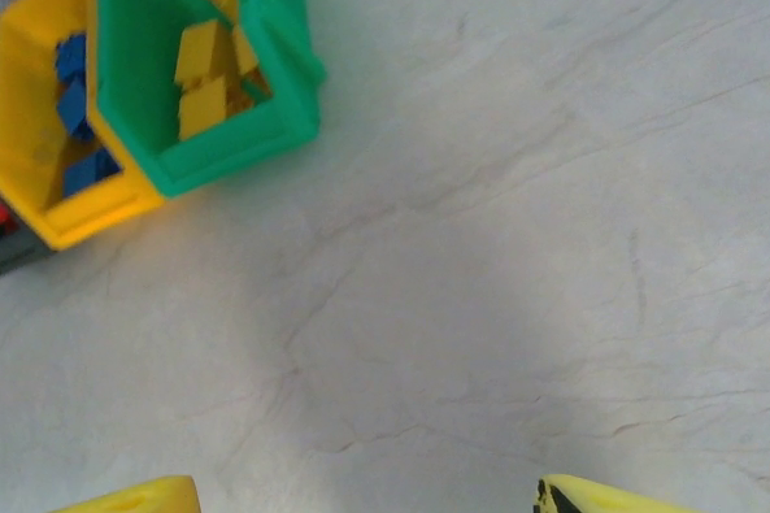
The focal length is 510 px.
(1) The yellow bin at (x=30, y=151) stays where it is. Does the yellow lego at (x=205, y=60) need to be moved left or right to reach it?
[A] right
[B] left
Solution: [B]
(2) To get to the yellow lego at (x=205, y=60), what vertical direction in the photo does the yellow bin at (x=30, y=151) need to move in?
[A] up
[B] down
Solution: [A]
